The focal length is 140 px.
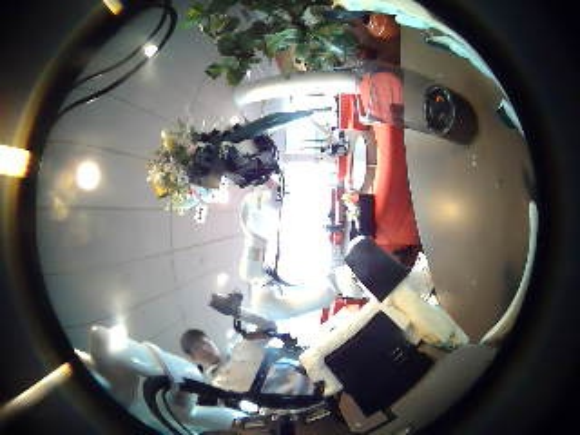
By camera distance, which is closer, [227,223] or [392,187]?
[392,187]

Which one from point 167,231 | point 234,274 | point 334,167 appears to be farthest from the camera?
point 334,167

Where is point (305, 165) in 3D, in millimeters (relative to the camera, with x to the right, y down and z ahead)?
(730, -1793, 4904)

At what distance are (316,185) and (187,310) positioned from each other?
486.2 cm

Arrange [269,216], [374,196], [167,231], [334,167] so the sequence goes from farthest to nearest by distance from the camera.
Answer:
[334,167] → [167,231] → [374,196] → [269,216]

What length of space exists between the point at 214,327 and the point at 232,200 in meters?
2.488

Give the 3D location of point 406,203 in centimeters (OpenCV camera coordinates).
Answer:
(88.7, -7.5, 79.2)

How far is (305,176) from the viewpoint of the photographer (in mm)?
4900

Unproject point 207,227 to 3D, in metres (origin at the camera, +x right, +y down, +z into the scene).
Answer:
(-1.236, 0.212, 1.983)

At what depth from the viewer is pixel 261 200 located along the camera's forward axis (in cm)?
54.5

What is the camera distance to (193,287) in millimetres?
1635

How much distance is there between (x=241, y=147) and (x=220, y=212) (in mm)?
2238

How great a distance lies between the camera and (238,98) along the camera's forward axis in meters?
2.256

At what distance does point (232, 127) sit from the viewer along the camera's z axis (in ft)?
0.824

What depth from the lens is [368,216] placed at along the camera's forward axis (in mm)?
1010

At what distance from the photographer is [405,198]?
2.563 ft

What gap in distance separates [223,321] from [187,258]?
5.337ft

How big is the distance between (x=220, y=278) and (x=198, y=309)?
67.9 cm

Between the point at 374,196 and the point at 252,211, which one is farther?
the point at 374,196

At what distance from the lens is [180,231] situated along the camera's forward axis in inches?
59.82

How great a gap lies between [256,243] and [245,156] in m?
0.360

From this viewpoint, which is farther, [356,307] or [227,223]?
[227,223]

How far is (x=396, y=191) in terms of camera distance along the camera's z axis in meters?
0.787
